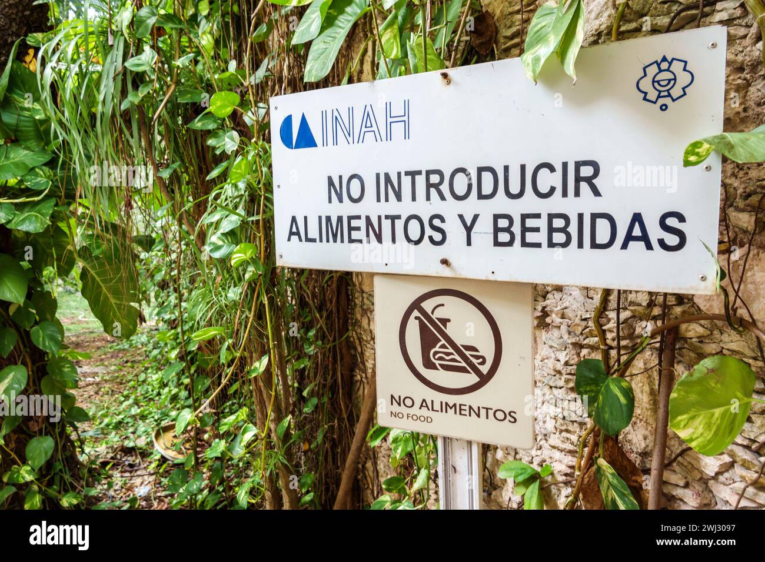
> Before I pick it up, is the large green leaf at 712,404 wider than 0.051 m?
yes
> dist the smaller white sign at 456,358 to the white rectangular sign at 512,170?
About 0.339 m.
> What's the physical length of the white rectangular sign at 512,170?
0.713 m end to end.
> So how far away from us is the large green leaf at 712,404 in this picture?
1.026 m, roughly.
